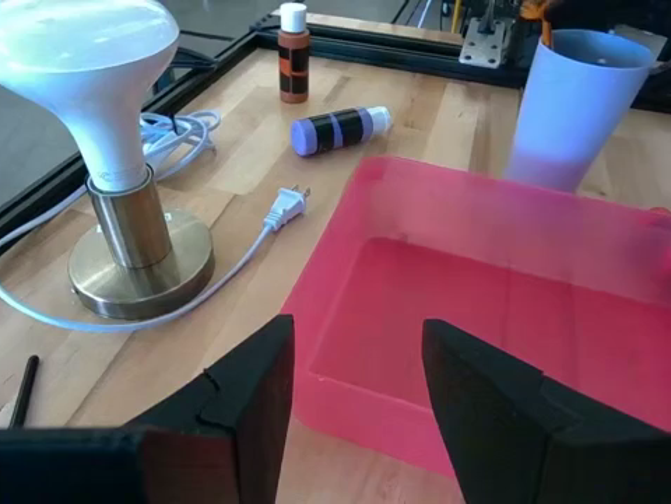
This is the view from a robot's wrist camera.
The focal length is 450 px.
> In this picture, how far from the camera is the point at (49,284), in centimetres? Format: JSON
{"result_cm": 30.7}
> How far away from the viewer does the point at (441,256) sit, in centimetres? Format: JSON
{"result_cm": 34.7}
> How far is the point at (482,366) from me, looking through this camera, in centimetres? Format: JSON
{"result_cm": 7.9}
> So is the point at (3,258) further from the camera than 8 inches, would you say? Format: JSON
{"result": true}
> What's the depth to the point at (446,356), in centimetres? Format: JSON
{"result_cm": 9.1}
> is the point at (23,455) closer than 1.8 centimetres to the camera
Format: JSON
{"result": false}
